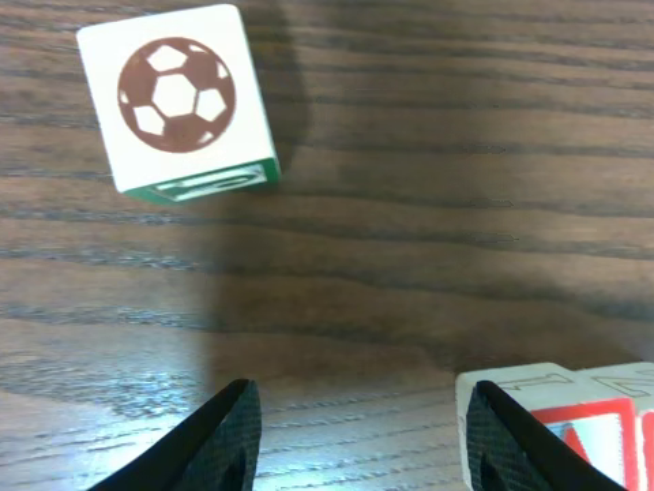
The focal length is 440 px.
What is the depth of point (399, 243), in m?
0.118
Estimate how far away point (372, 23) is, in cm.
11.7
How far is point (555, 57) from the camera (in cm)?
12.5
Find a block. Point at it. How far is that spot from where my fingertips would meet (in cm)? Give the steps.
Where the fingertips would meet: at (356, 403), depth ≈ 9.5 cm
Block: at (168, 62), depth ≈ 8.1 cm
Forward = object depth − fingertip depth = 8.1 − 9.5 = -1.4 cm
Right of the fingertips ≈ -3.4 cm
Down from the fingertips ≈ -6.8 cm
Straight-line distance = √(forward² + right² + down²) = √((-1.4)² + (-3.4)² + (-6.8)²) = 7.7 cm
